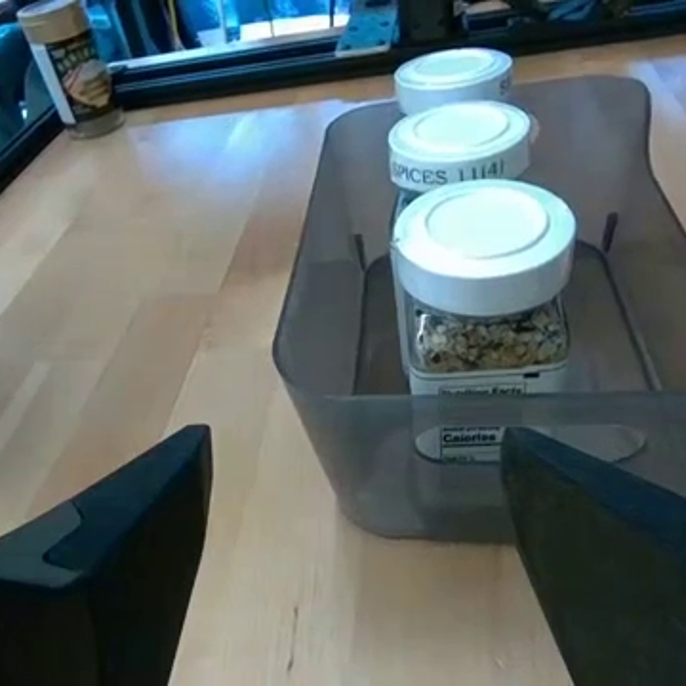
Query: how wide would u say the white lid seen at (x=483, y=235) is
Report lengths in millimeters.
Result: ~42 mm
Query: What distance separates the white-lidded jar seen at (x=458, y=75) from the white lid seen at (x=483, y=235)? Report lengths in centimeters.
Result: ~10.9 cm
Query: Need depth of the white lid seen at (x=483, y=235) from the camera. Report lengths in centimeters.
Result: ~15.3 cm
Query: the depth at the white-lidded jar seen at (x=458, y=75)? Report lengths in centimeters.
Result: ~23.1 cm
